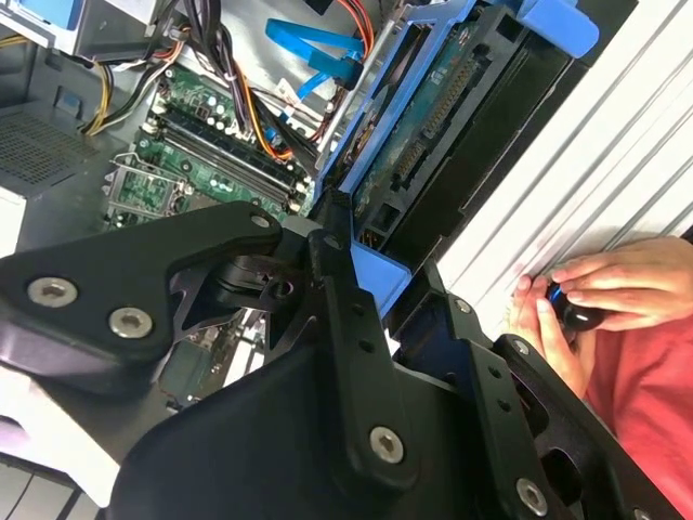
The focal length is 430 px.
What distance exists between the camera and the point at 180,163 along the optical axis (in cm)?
41.8

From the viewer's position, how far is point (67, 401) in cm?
6.1

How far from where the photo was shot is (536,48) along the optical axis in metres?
0.108

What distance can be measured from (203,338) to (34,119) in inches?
10.47

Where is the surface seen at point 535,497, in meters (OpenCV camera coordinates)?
(0.030, 0.037, 0.066)

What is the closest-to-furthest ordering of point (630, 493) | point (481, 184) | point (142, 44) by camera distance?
point (630, 493)
point (481, 184)
point (142, 44)

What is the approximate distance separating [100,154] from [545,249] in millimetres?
459

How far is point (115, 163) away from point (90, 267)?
0.373 metres

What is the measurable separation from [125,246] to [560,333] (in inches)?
18.31

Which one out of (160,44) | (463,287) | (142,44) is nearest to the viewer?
(142,44)

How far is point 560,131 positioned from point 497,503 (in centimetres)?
42.8

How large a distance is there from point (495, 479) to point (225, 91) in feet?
1.288

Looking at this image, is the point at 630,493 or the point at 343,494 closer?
the point at 343,494

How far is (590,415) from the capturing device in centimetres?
9.9

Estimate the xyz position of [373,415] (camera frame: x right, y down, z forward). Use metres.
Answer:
(0.004, 0.024, 0.066)

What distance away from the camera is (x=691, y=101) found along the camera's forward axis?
398mm

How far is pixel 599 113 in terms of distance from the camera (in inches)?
15.95

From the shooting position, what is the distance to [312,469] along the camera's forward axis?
6.2 centimetres

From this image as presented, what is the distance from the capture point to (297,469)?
6.1cm

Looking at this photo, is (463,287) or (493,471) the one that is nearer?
(493,471)

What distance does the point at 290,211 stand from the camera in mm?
423

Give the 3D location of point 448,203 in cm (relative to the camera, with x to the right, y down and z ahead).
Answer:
(3.1, -1.6, 12.7)
